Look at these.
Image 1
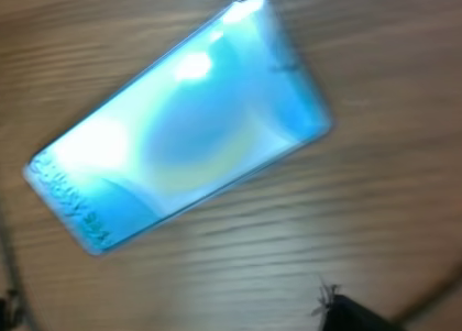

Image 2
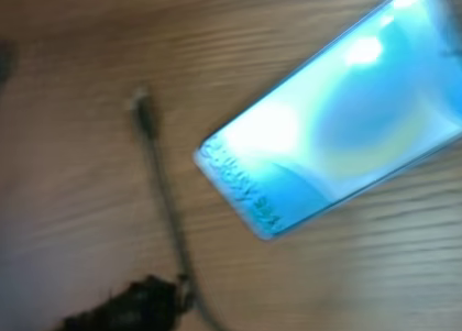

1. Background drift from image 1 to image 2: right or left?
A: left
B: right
B
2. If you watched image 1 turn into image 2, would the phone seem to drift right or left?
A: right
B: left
A
